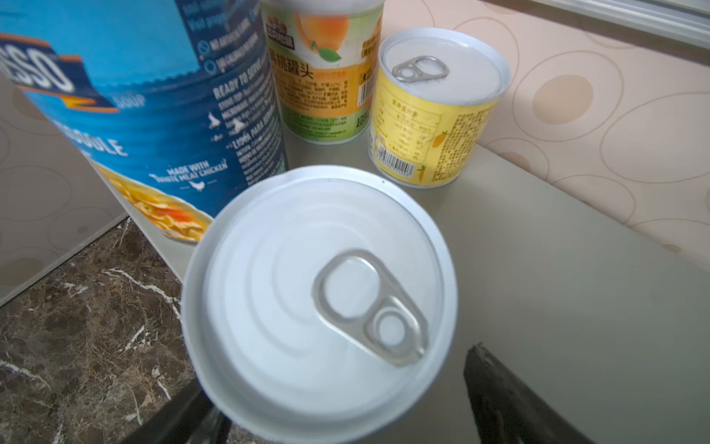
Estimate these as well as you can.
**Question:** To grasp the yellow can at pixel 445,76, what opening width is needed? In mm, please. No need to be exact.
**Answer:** 65mm

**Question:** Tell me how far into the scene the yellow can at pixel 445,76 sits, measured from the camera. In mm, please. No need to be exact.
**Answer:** 135mm

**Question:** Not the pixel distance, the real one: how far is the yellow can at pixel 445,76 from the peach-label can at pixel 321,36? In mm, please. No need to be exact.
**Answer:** 69mm

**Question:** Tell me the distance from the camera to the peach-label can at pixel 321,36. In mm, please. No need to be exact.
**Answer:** 131mm

